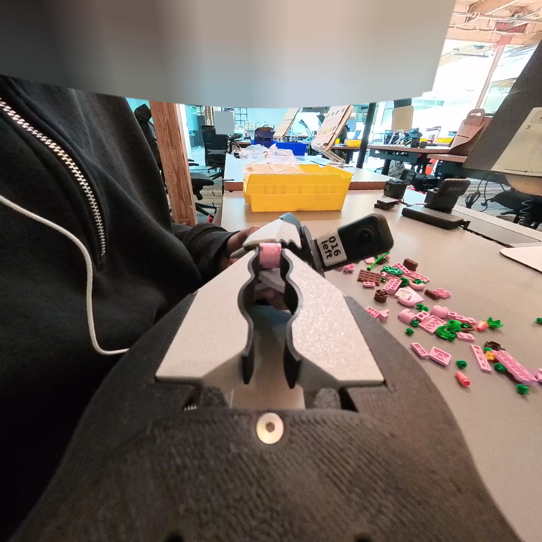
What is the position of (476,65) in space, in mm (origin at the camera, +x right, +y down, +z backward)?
(4476, -4482, -4956)

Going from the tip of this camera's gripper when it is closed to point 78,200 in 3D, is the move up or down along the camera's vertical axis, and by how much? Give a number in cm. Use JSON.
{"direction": "up", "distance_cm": 3.1}

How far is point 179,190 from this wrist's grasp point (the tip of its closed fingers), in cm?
200.5

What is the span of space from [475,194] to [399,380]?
92.71 inches

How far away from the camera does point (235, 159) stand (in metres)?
1.546

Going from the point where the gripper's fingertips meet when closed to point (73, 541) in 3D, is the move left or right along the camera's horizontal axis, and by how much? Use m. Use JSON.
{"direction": "left", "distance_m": 0.032}

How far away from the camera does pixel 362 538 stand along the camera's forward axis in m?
0.037

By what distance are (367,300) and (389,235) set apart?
0.352 ft

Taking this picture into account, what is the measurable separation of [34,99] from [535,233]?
872mm

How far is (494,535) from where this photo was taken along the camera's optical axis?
3.9 cm

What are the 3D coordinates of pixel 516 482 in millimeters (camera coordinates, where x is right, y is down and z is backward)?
(161, 138, -149)

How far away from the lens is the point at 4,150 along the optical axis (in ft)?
0.381

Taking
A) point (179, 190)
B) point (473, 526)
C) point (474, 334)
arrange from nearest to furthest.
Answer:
point (473, 526), point (474, 334), point (179, 190)

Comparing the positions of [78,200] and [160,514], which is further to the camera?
[78,200]

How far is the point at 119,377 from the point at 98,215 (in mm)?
142

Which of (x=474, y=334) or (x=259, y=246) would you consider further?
(x=474, y=334)

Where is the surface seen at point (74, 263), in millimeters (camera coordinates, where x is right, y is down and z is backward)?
(-126, -5, -147)

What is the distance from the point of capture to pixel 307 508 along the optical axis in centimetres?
4.0

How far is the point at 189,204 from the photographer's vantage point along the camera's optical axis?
1967mm

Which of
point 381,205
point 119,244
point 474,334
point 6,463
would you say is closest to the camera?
point 6,463

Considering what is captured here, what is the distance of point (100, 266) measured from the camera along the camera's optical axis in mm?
173

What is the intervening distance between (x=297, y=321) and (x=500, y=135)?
55.4cm

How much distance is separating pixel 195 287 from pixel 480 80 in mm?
7815

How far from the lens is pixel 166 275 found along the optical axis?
24.7 cm

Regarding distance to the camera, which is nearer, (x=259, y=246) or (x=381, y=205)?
(x=259, y=246)

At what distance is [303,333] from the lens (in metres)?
0.077

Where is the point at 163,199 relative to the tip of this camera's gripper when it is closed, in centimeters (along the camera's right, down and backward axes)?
(-13.7, -7.6, -13.5)
